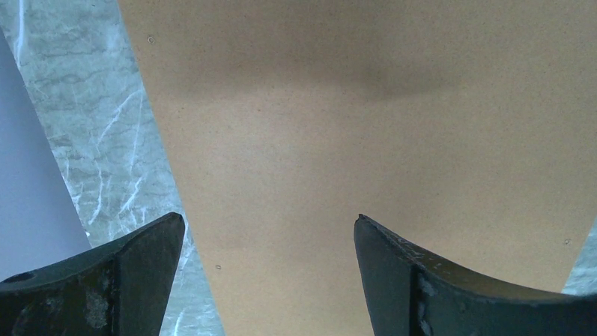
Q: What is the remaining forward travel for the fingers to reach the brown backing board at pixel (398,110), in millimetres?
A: 84
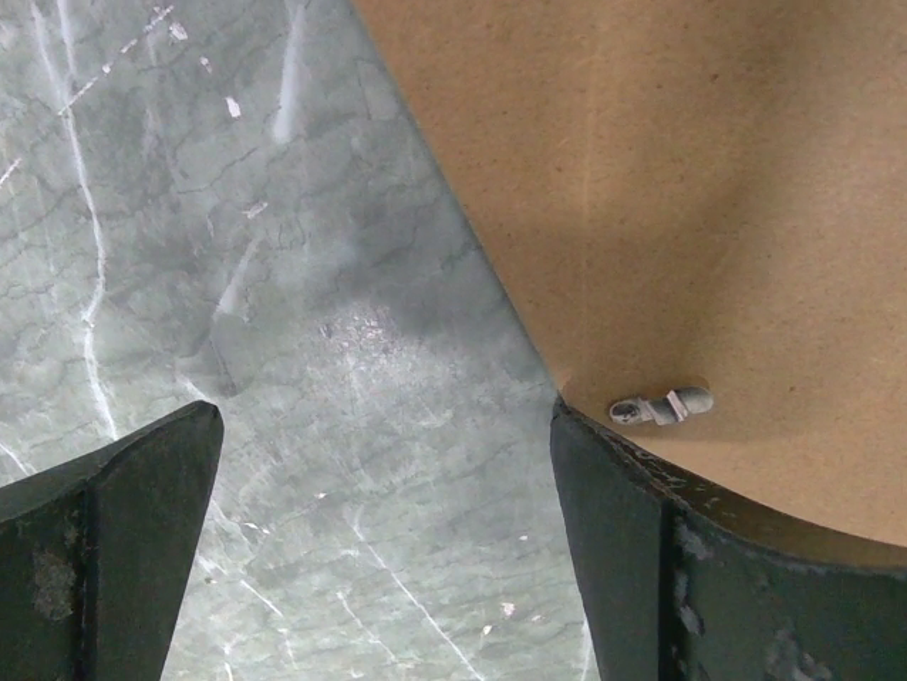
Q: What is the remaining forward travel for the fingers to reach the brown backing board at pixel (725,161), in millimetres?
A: 18
